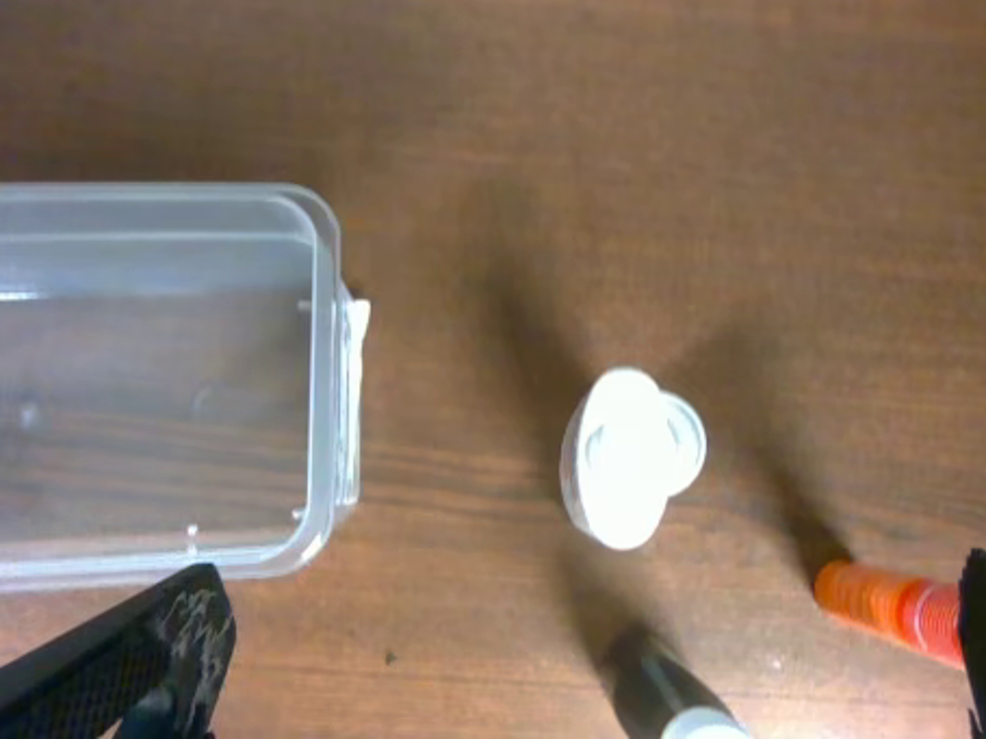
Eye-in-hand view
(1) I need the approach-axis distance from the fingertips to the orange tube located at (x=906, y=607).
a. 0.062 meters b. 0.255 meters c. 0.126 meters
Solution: c. 0.126 meters
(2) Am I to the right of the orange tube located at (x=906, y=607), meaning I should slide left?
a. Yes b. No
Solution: b. No
